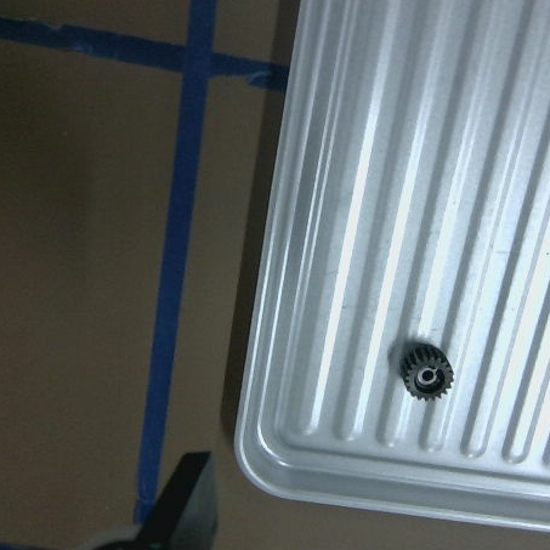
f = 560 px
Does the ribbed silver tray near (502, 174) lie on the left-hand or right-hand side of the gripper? Right!
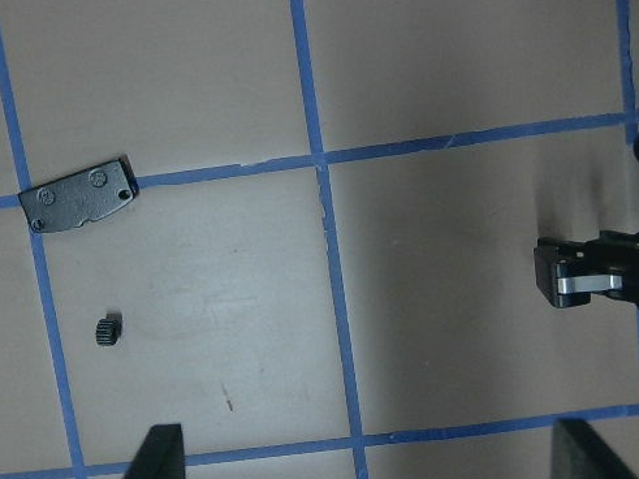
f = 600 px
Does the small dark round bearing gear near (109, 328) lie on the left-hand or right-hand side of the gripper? Left!
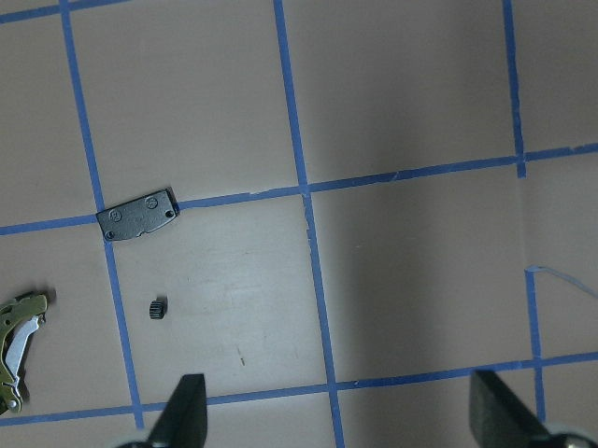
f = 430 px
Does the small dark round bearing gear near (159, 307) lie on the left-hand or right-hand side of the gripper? Left!
